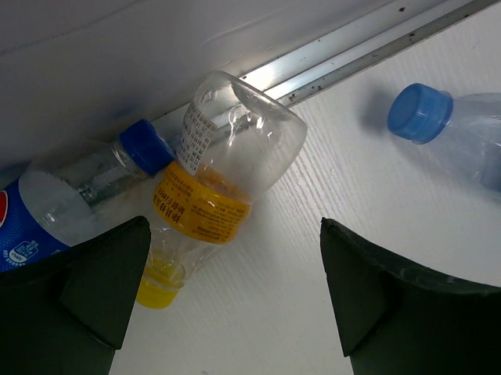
(1) If a gradient fades the image to black at its bottom edge, which of the blue-capped bottle at (70, 207) or the lone bottle at (462, 129) would be dimmed more?
Solution: The blue-capped bottle
(2) Project the centers of the lone bottle at (462, 129) and the orange-labelled bottle at (207, 199) onto the image's horizontal axis. Which end of the resulting interval, left or right, comes from the lone bottle at (462, 129)?
Solution: Right
(3) If the image were spun half a turn in its own plane, would the blue-capped bottle at (70, 207) lie to the right or left of the lone bottle at (462, 129)?
Solution: Right
(4) If the robot collected items in top-down order as shown in the photo, which of the lone bottle at (462, 129) or the orange-labelled bottle at (207, 199) would be collected later?
Solution: The orange-labelled bottle
